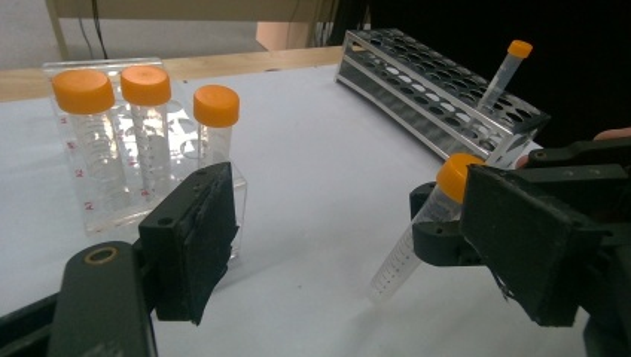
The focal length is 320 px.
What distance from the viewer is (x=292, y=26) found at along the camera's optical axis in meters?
1.824

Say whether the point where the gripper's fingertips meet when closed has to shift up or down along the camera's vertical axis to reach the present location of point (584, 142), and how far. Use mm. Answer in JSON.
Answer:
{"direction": "up", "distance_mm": 25}

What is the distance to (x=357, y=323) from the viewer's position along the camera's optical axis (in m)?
0.210

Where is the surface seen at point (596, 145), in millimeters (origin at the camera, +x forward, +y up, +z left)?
(155, 16, -137)

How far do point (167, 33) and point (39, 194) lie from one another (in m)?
2.164

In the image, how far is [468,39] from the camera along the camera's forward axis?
94.7cm

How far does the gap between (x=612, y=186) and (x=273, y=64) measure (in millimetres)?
455

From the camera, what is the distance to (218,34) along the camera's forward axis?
7.225 ft

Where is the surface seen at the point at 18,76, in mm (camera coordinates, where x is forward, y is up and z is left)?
(349, 110, 322)

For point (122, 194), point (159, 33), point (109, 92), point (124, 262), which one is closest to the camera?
point (124, 262)

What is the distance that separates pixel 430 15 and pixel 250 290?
117.3 centimetres

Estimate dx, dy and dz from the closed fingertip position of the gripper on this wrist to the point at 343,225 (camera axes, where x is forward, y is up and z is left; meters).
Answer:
(0.157, -0.033, -0.014)

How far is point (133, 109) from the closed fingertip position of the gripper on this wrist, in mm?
111

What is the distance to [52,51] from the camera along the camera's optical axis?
1619mm

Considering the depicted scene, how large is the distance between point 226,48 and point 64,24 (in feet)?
3.212

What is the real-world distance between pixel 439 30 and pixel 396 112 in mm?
833

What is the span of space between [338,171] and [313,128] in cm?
7.1

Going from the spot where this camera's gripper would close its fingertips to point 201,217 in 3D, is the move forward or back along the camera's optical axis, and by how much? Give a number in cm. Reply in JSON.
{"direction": "back", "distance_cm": 3.8}

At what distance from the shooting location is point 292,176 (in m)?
0.300

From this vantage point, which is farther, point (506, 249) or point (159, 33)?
point (159, 33)

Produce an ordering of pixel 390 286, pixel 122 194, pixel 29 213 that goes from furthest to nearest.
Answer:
1. pixel 29 213
2. pixel 390 286
3. pixel 122 194

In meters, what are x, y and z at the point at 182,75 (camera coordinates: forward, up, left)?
(0.427, 0.136, 0.175)

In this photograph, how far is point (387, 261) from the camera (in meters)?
0.178

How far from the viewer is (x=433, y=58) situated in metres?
0.413

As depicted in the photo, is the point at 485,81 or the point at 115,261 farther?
the point at 485,81

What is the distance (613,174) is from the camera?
0.458ft

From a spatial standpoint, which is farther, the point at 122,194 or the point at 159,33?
the point at 159,33
